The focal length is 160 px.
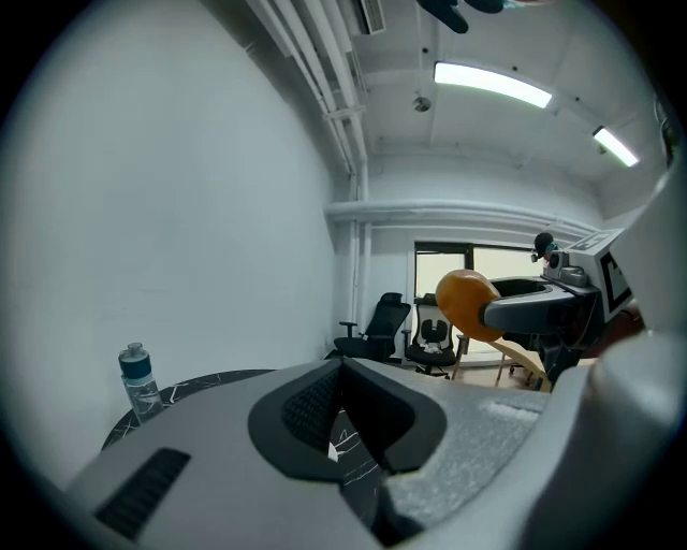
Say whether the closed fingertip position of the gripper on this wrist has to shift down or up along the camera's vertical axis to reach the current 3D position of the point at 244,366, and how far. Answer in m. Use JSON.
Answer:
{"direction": "down", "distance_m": 0.500}

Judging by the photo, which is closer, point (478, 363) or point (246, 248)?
point (246, 248)

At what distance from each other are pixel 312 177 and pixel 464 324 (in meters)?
1.892

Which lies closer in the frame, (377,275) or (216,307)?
(216,307)

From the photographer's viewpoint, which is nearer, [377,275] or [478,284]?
[478,284]

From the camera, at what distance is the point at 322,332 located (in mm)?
1981

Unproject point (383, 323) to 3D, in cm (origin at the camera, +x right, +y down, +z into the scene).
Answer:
(49.8, 58.0, 186.7)

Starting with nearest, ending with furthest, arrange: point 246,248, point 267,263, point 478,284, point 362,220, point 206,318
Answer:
point 478,284, point 206,318, point 246,248, point 267,263, point 362,220

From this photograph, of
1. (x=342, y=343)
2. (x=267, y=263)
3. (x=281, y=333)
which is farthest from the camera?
(x=342, y=343)

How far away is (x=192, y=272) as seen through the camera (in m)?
0.561

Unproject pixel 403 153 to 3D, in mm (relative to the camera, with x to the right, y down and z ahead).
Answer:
(934, -1882, 2056)

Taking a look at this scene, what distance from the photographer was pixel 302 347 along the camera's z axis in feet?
4.939

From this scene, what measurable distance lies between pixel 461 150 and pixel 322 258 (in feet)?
8.969

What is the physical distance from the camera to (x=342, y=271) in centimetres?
230.7

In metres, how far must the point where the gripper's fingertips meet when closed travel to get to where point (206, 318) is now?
0.840

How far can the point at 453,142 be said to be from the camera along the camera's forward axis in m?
1.798

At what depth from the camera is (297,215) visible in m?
1.379

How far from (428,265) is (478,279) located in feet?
7.774

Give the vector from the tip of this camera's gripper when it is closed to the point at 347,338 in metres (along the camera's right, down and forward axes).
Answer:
(0.053, 0.709, 1.763)

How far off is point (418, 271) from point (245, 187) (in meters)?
2.240

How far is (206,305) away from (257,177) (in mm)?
812

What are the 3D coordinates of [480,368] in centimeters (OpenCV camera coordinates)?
(198.1, 134.2, 171.4)

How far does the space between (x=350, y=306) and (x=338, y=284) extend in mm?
399

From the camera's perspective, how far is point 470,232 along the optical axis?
198.7 cm

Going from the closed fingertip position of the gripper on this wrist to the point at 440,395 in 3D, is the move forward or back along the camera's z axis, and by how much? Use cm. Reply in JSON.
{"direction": "back", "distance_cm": 5.7}

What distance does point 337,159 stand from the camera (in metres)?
2.189

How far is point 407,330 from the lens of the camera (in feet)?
5.480
